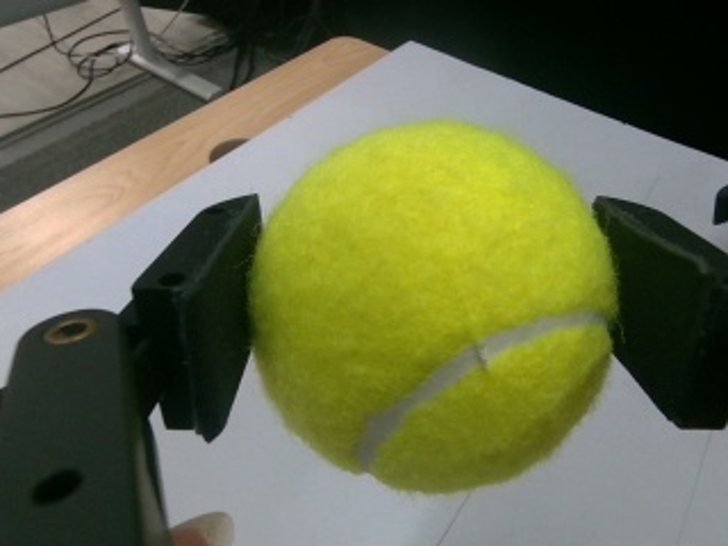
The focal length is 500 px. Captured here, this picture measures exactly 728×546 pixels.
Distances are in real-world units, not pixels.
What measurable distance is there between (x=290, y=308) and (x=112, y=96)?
6.500ft

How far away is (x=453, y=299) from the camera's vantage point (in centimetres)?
5.7

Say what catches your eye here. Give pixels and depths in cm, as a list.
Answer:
- ball [433, 305]: 5.7 cm

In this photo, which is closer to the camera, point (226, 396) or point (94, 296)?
point (226, 396)

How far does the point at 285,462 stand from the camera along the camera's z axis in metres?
0.251

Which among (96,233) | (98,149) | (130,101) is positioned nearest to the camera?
(96,233)

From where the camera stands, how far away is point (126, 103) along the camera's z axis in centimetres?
171.6

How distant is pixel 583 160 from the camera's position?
0.423 metres

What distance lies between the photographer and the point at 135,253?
0.345 metres

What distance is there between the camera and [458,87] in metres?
0.499

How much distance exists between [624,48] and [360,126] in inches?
25.56

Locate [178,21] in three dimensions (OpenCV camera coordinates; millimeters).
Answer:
(-772, -1053, 2102)

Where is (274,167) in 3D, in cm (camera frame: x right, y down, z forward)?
(-7.3, -8.7, 41.1)

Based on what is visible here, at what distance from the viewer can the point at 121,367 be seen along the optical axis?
0.065 metres

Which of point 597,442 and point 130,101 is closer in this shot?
point 597,442

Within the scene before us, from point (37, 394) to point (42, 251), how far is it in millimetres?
374

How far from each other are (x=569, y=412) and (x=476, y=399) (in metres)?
0.018

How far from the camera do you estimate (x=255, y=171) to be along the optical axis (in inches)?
15.97
